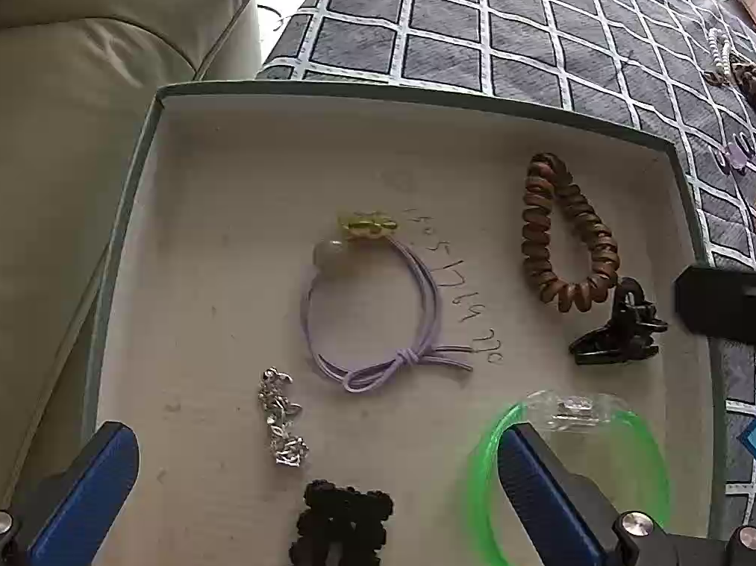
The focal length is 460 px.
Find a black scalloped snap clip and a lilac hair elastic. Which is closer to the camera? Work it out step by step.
Black scalloped snap clip: pixel (334, 552), depth ≈ 12.7 cm
Lilac hair elastic: pixel (330, 253), depth ≈ 15.3 cm
Depths: 12.7 < 15.3
Answer: black scalloped snap clip
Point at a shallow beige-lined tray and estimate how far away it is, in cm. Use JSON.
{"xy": [247, 176], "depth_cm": 16.6}
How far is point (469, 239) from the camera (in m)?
0.162
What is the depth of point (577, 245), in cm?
16.1
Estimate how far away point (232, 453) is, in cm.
14.0
